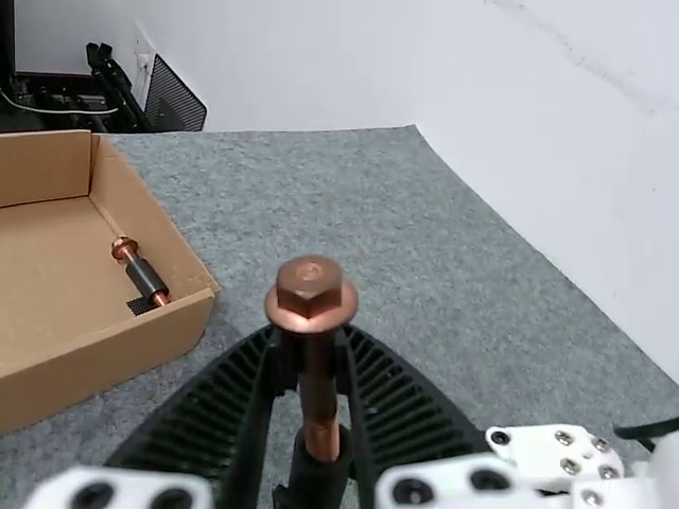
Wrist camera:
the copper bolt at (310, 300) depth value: 4 inches
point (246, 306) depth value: 17 inches
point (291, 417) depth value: 14 inches
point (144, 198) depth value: 14 inches
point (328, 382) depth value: 5 inches
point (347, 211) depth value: 23 inches
